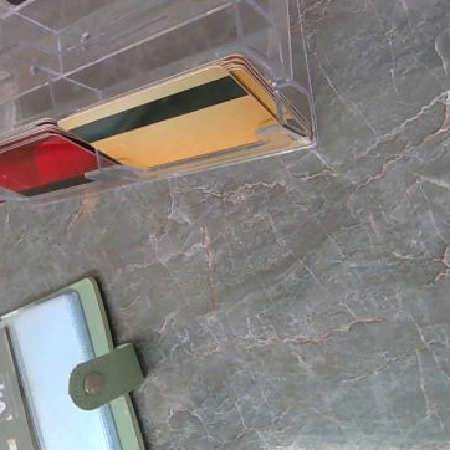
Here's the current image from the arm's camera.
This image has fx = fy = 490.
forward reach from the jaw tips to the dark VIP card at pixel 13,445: 14.1cm
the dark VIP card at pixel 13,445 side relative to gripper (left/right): left
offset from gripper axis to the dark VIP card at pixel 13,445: 14.4cm left, 21.5cm down
